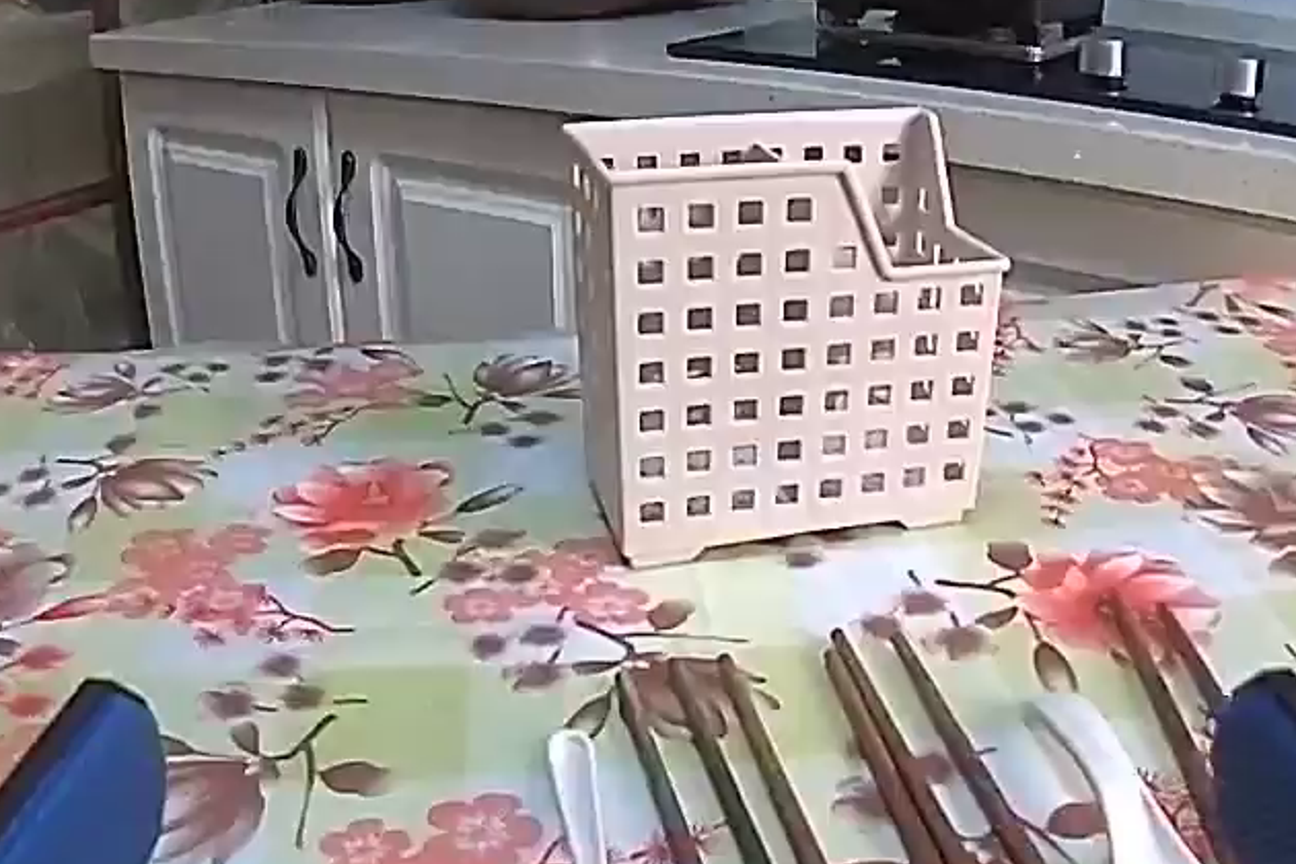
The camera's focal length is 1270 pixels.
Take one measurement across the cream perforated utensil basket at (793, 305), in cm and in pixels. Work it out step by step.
Physical size ≈ 16.4 cm
Edges: (779, 113), (807, 531)
Apparent size = √((807 - 779)² + (531 - 113)²) = 419 px
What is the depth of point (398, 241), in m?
1.195
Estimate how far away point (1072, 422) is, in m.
0.583
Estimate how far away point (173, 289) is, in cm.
143.8
